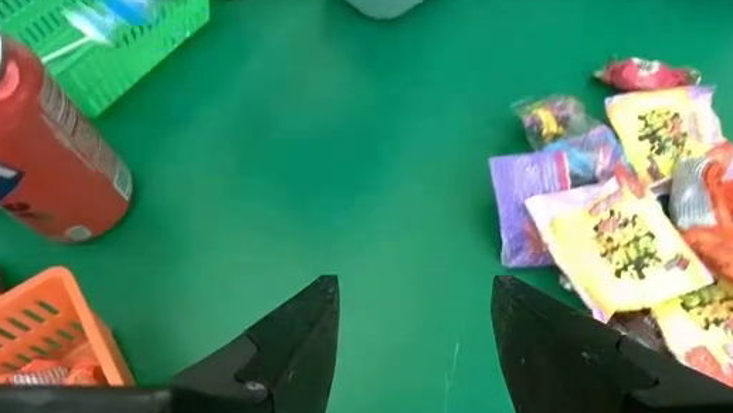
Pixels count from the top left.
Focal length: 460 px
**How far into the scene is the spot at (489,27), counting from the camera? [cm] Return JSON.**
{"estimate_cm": 37.4}

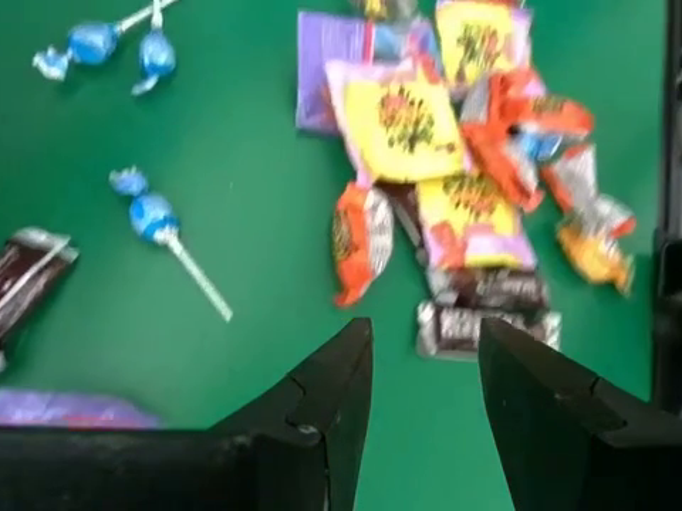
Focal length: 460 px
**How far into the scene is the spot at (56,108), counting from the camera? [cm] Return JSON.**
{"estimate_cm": 25.6}

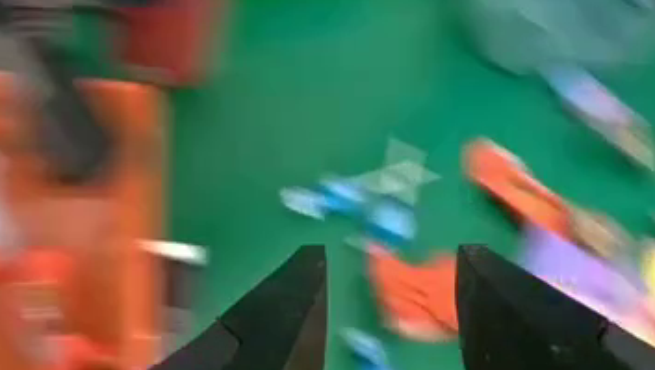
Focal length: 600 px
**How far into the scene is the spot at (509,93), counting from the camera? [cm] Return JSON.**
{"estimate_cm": 46.8}

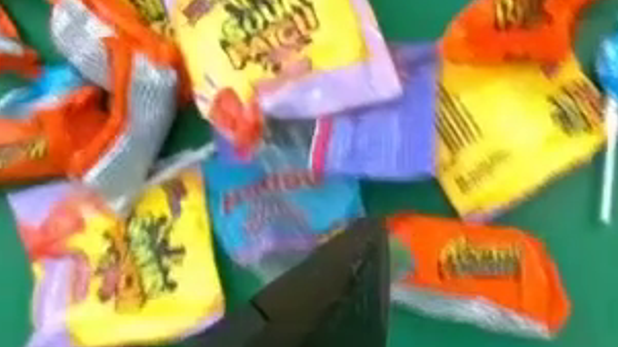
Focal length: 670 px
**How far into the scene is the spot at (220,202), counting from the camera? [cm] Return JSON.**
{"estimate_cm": 28.1}

